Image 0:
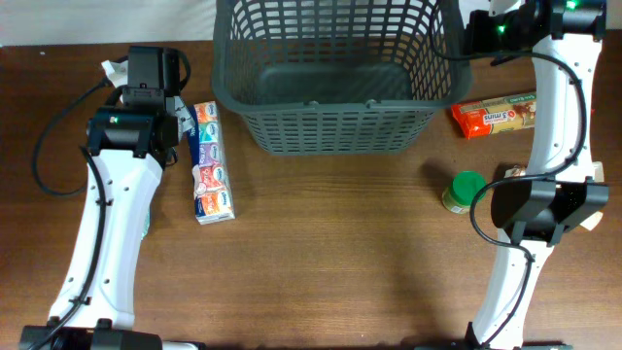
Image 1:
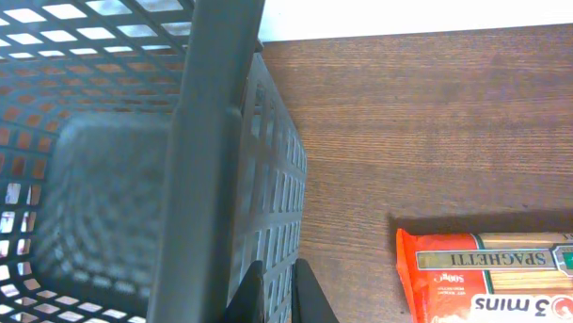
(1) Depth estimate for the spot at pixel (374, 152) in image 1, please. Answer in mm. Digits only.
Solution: 332
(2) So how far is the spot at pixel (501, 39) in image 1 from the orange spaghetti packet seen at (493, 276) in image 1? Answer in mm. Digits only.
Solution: 234
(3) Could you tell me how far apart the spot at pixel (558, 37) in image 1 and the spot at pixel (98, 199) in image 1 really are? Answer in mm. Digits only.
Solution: 545
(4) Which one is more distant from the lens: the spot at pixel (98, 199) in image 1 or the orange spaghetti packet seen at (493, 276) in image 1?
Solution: spot at pixel (98, 199) in image 1
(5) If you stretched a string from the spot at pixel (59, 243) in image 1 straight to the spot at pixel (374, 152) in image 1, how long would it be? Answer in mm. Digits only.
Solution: 417
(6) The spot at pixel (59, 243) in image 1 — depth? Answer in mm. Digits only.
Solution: 396
